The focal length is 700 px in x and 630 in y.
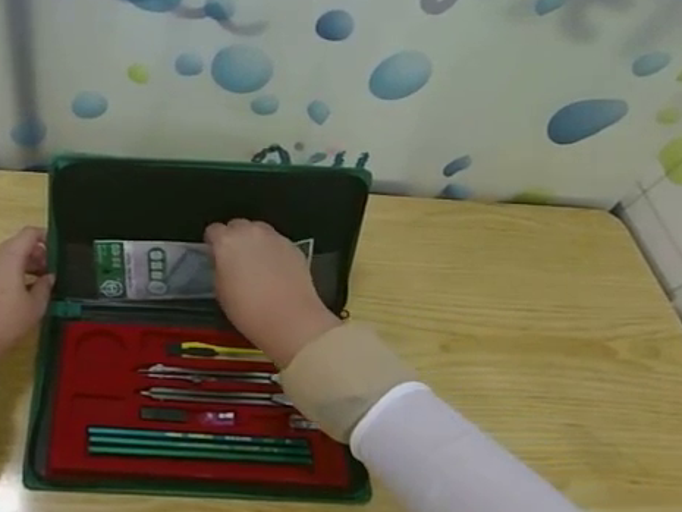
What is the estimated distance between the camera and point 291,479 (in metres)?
0.559

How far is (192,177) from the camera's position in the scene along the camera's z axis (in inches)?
21.95

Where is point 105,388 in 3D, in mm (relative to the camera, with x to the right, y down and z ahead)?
(-191, 124, 562)

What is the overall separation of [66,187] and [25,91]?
0.522ft

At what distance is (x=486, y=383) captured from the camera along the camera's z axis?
0.690 m

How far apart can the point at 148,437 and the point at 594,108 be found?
509 mm

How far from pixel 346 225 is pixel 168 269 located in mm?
161

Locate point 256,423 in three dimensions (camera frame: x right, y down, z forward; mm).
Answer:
(-69, 151, 583)

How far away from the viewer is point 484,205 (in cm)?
84.8

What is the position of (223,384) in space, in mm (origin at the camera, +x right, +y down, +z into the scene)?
(-98, 121, 598)

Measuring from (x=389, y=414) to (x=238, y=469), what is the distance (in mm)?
163

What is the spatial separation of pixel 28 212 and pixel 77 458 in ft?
0.948

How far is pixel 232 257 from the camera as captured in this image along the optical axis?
0.524 metres

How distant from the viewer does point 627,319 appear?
79.5 cm

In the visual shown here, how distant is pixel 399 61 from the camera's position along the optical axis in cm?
68.9

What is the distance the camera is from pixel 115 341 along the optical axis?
0.586 metres

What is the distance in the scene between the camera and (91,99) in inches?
25.75
